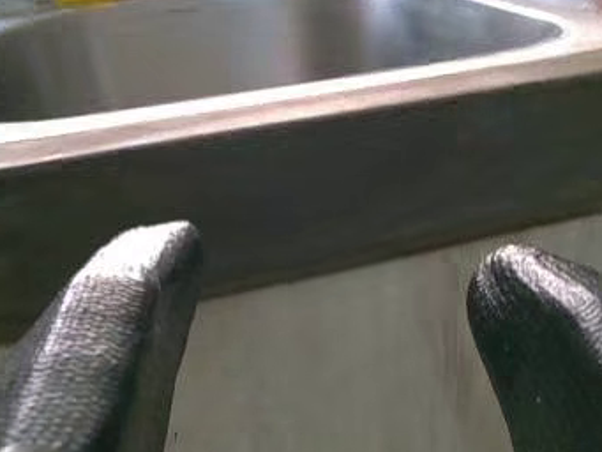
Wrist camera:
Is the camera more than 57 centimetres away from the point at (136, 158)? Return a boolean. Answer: false
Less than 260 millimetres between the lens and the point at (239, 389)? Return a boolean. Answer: false
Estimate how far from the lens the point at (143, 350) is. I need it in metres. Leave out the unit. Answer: 0.071
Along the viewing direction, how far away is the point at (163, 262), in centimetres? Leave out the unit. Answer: 8.7
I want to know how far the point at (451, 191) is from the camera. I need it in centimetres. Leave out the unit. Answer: 34.7
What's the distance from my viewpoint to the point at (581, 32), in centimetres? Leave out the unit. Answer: 43.9
